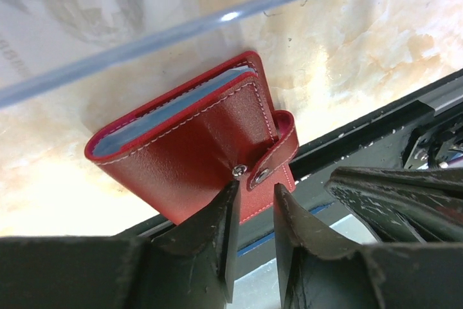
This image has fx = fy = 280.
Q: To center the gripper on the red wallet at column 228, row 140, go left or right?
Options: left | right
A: left
